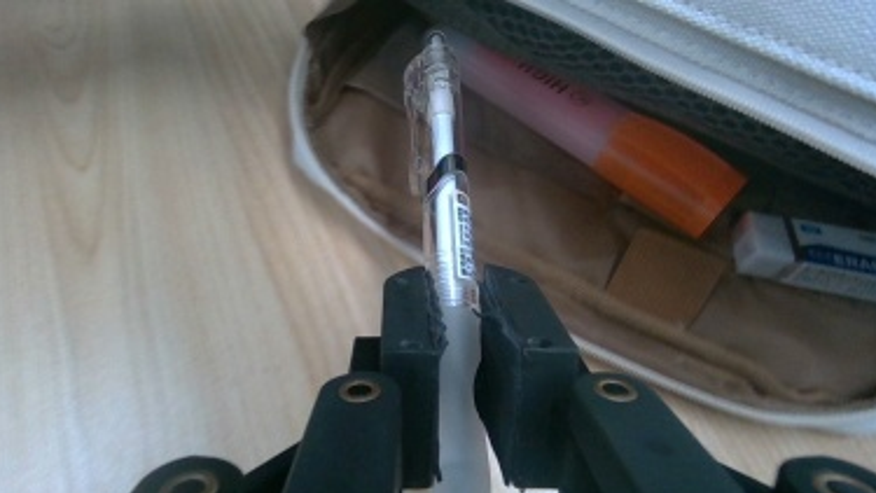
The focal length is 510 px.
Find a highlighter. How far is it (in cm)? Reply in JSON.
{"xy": [650, 160], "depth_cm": 15.6}
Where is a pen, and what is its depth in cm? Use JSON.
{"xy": [461, 491], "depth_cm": 7.8}
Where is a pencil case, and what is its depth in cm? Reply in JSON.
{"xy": [781, 89], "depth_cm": 9.9}
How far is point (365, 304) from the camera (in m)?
0.160
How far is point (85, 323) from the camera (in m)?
0.161
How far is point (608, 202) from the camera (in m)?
0.167
